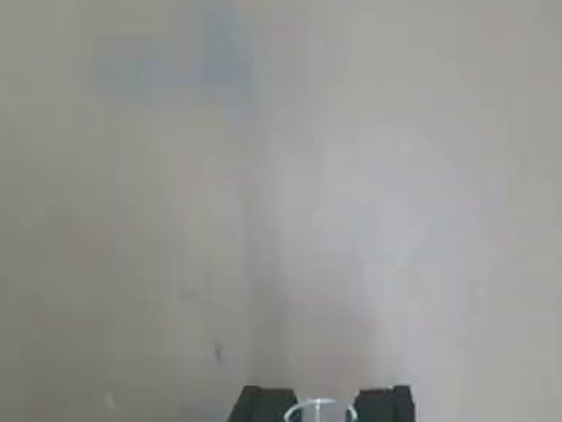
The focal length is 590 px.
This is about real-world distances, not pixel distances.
* **the spot at pixel column 431, row 283 / the spot at pixel column 3, row 224 distance:** 22.0 cm.
* **the spot at pixel column 3, row 224 z distance from camera:** 31.8 cm.
* **the spot at pixel column 88, row 201 depth (from camera):** 31.7 cm.
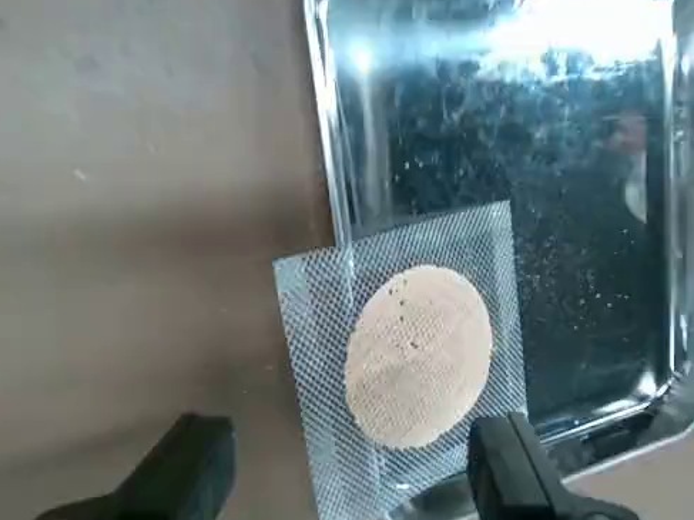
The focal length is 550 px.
* **the spot at pixel column 309, row 217 / the round tan disc at pixel column 418, row 354 distance:** 7.6 cm.
* **the spot at pixel column 76, row 301 z distance from camera:** 21.8 cm.
* **the round tan disc at pixel column 418, row 354 depth (from camera):** 24.2 cm.
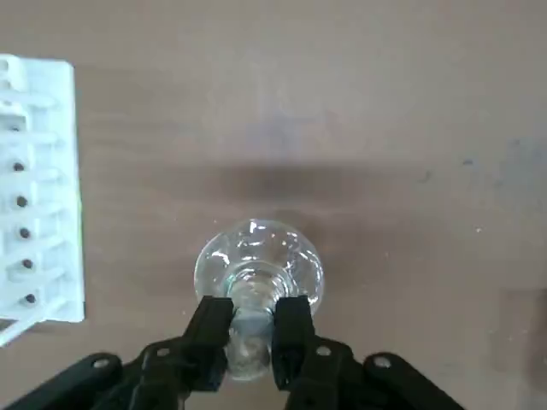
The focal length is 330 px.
* **the spot at pixel column 90, row 38 / the spot at pixel column 173, row 106 distance:** 7.9 cm.
* **the spot at pixel column 90, row 38 z distance from camera:** 24.8 cm.
* **the spot at pixel column 114, row 157 depth (from camera):** 26.7 cm.
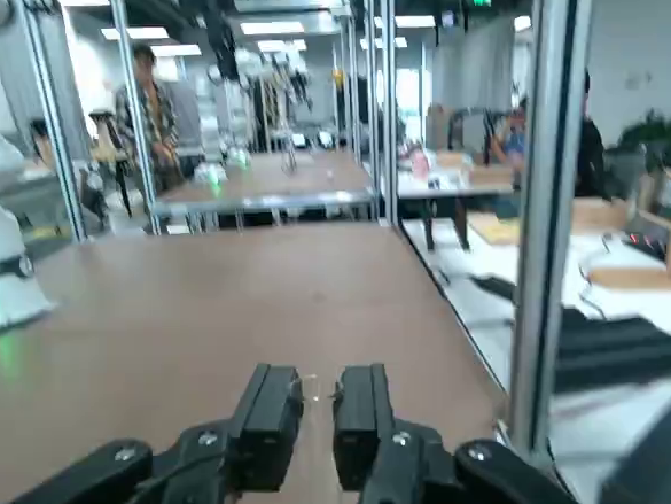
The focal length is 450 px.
* **the spot at pixel column 63, row 433 / the spot at pixel column 483, row 119 distance:** 287.0 cm.
* **the spot at pixel column 492, row 483 z distance from camera:** 8.6 cm.
* **the spot at pixel column 483, row 119 depth (from camera):** 289.9 cm.
